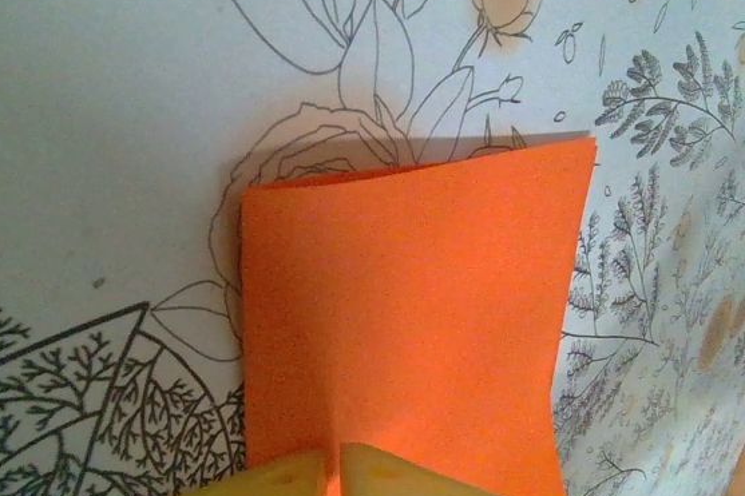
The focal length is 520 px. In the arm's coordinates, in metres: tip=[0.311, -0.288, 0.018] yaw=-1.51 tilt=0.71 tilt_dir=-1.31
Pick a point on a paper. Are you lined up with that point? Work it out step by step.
Paper: at (404, 332)
Going straight down, the gripper lands at: (325, 466)
Offset right in the picture ≈ 0.016 m
Offset up in the picture ≈ 0.023 m
Picture right, in the arm's axes = (cos(yaw), sin(yaw)) = (cos(-1.51), sin(-1.51)) = (0.061, -0.998)
Picture up, in the arm's axes = (-sin(yaw), cos(yaw)) = (0.998, 0.061)
Move = offset right · picture right + offset up · picture up = 0.016 · (0.061, -0.998) + 0.023 · (0.998, 0.061) = (0.024, -0.015) m
Goal = tip + move = (0.311, -0.288) + (0.024, -0.015) = (0.335, -0.303) m
Distance to move = √(0.024² + (-0.015)²) = 0.028 m
Lined up (within 0.02 m)? 0.028 ≥ 0.02, so no
